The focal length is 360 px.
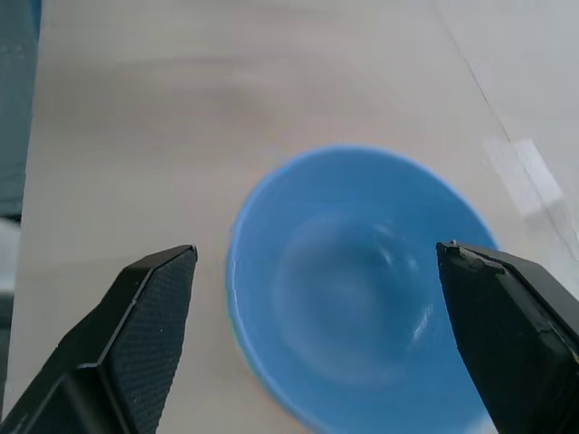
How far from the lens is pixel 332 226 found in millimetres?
215

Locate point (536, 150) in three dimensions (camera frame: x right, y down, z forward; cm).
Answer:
(25.7, -6.8, 35.7)

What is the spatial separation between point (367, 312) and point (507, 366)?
141mm

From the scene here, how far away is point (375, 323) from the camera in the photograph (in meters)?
0.20

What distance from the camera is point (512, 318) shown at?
6.7 cm

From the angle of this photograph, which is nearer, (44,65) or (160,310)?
(160,310)

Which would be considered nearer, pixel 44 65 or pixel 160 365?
pixel 160 365

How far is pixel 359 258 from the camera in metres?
0.22

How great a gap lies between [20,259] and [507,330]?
232mm

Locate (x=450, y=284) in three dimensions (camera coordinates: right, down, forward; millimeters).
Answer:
(44, 18, 94)

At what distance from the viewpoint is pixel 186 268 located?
0.311 ft

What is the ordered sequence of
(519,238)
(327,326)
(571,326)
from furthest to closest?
(519,238), (327,326), (571,326)

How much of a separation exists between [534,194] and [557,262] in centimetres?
6.7

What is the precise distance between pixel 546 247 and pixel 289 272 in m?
0.24

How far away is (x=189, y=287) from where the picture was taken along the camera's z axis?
0.10 metres

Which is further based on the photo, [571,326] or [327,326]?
[327,326]

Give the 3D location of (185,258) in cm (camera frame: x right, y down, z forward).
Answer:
(-2.5, 1.1, 9.3)

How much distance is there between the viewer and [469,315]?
0.267ft

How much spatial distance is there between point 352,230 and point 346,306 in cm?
4.6

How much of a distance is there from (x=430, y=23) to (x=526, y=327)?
444mm

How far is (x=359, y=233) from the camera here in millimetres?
217

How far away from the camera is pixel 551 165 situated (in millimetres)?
352

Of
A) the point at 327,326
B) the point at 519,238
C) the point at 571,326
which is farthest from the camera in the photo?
the point at 519,238
